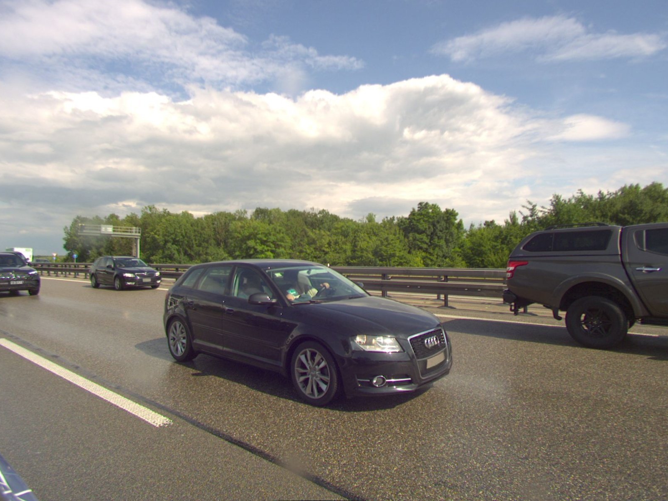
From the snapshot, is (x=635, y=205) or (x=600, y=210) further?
(x=600, y=210)

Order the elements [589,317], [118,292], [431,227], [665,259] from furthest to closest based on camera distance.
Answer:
[431,227]
[118,292]
[589,317]
[665,259]

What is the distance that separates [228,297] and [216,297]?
0.44 m

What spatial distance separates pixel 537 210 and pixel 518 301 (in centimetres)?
5298

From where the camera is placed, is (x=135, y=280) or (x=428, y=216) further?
(x=428, y=216)

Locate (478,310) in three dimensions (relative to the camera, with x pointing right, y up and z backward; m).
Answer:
(3.73, -1.51, -10.96)

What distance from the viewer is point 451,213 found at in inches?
2620

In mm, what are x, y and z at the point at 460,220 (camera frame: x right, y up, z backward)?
(20618, 4801, -68873)

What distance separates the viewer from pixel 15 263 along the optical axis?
17.4 m

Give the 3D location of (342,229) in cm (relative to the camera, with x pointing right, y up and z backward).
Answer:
(148, 337, -7031)

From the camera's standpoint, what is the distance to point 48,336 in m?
7.46

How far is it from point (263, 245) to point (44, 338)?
194 ft

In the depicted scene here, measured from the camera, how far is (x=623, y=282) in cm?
617

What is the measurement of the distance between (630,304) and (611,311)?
27cm

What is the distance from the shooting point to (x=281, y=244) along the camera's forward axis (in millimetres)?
66028

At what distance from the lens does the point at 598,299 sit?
6.56 m

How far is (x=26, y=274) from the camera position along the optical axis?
15901 millimetres

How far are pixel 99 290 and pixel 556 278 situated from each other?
58.7ft

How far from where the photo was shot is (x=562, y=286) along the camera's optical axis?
6.88m

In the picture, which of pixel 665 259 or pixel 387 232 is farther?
pixel 387 232

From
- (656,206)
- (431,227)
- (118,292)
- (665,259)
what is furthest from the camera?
(431,227)

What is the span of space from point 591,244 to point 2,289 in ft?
60.6

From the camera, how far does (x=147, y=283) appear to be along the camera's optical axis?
59.3 feet
